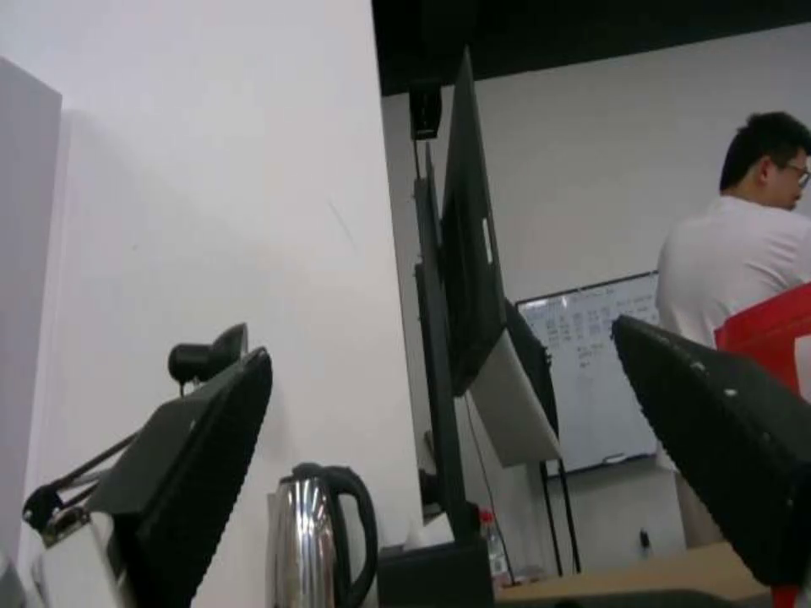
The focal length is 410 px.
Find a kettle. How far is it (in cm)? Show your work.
Location: (318, 535)
Opposite edges: (268, 535), (377, 535)
Size in the image = 377 - 268 = 109 px
Real size ≈ 21.6 cm
Distance from the camera = focal length × real size / size in the image = 410 × 21.6 / 109 = 81.2 cm
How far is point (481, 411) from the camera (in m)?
2.228
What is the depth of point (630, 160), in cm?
316.6
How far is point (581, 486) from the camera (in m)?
2.802
